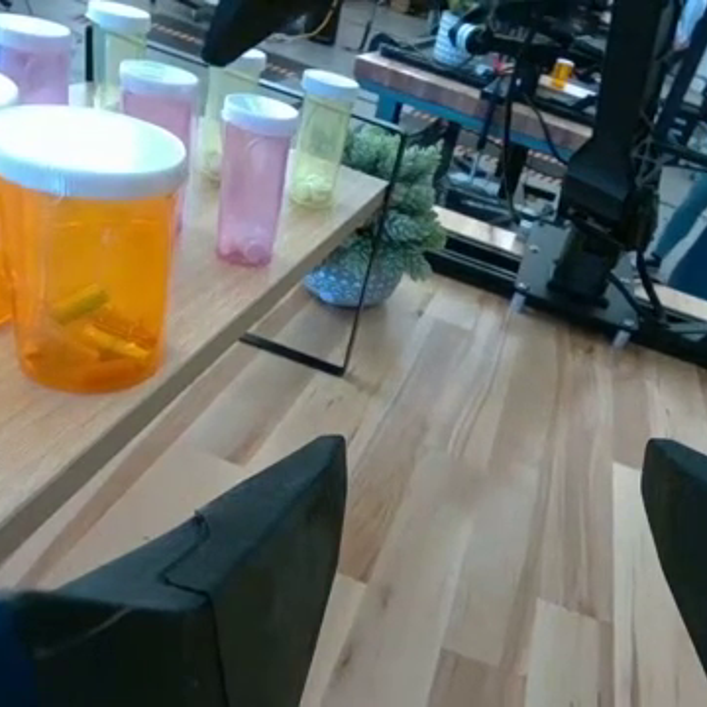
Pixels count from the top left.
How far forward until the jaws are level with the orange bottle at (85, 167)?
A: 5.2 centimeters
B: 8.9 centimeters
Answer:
A: 5.2 centimeters
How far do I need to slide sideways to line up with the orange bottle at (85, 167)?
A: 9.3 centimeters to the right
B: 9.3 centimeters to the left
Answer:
B: 9.3 centimeters to the left
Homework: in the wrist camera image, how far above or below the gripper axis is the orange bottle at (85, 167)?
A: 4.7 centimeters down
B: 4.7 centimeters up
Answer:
B: 4.7 centimeters up
